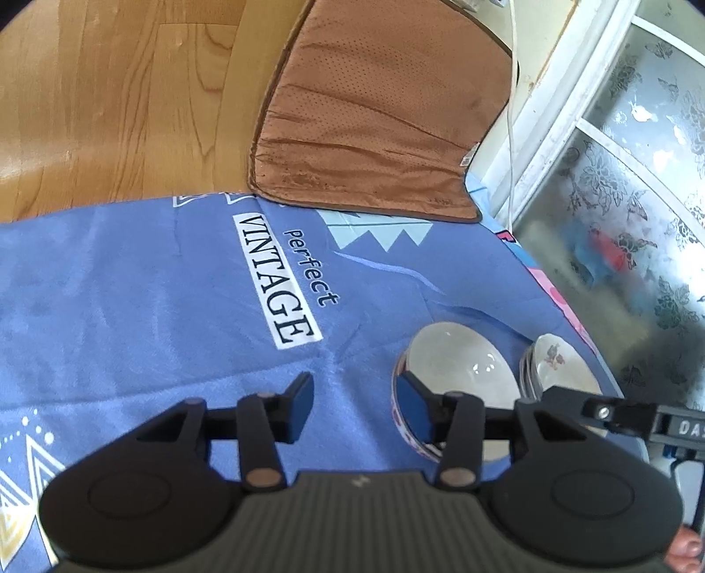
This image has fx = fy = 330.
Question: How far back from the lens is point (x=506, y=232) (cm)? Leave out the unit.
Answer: 48.7

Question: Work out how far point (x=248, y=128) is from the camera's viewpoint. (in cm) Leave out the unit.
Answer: 33.4

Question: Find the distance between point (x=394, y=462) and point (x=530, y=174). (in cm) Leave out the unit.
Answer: 57.4

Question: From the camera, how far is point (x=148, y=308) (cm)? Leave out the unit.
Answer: 19.8

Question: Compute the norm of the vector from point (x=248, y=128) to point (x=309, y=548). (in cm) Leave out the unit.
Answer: 40.3

